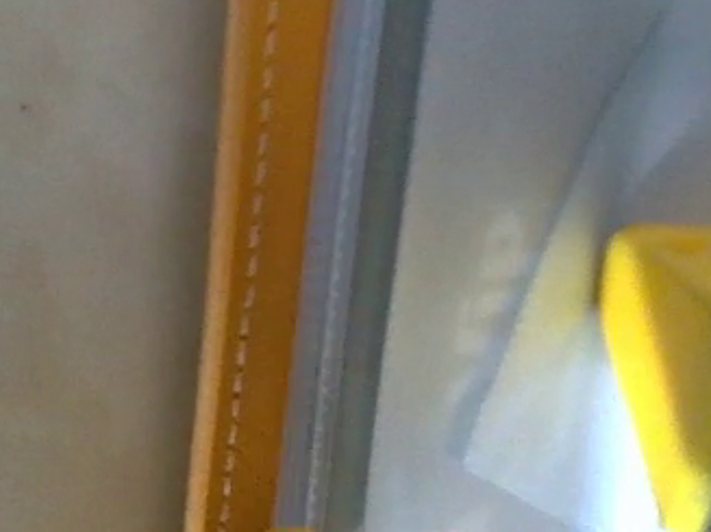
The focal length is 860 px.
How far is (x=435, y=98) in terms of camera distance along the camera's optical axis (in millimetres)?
91

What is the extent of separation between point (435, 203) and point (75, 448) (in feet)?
0.15

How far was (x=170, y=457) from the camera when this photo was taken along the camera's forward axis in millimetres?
93

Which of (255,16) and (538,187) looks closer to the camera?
(255,16)

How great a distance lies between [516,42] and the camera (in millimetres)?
96

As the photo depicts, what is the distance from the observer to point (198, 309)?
9.1 centimetres

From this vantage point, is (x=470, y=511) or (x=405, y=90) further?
(x=470, y=511)

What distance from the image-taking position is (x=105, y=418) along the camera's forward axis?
0.09m

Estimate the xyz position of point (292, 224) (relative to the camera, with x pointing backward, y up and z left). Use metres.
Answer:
(-0.084, 0.004, 0.006)

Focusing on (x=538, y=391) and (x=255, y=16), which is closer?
(x=255, y=16)

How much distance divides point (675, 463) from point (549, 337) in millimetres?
22

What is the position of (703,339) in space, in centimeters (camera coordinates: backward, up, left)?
(-9.4, -0.8, -3.8)

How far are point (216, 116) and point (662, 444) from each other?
6.5 cm

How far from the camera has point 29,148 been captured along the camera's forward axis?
7.7cm

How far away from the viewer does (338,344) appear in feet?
0.30

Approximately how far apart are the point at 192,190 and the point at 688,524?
0.07 m

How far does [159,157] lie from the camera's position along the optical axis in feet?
0.28

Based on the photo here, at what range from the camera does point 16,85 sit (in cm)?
7.5

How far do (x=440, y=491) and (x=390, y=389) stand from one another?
0.02 m

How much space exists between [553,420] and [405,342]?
33 millimetres

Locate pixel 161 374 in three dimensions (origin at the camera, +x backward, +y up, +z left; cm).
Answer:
(-9.0, -1.1, 2.0)
